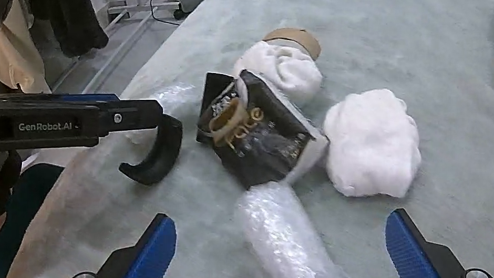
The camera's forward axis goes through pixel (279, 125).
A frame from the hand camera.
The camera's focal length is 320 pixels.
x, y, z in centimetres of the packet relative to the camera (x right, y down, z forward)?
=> (-1.3, 0.5, 18.7)
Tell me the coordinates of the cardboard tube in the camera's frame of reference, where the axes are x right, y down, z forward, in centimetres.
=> (1.2, -7.0, 25.3)
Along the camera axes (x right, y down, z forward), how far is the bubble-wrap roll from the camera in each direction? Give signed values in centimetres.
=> (0.4, 5.5, 14.1)
